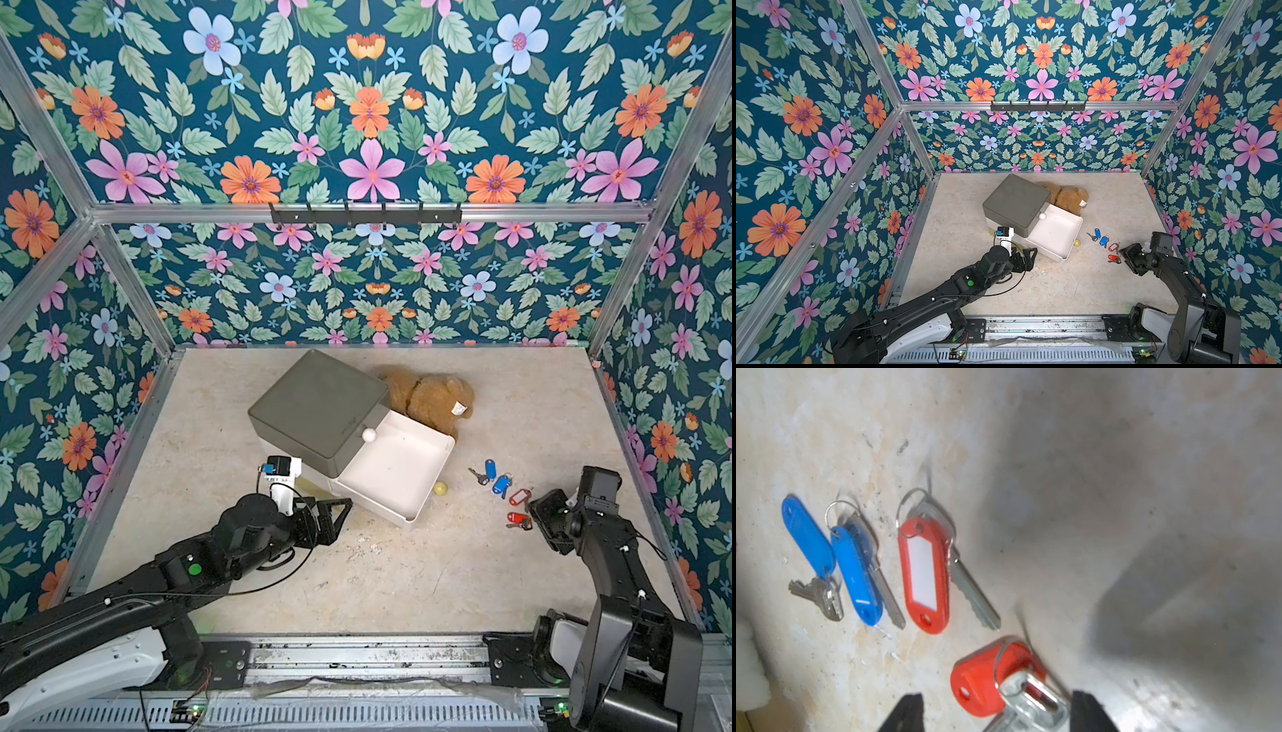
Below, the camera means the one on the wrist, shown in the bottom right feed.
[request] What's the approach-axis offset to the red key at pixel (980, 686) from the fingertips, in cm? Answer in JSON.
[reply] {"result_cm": 3.0}
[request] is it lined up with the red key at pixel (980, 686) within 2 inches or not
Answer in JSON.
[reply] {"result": true}
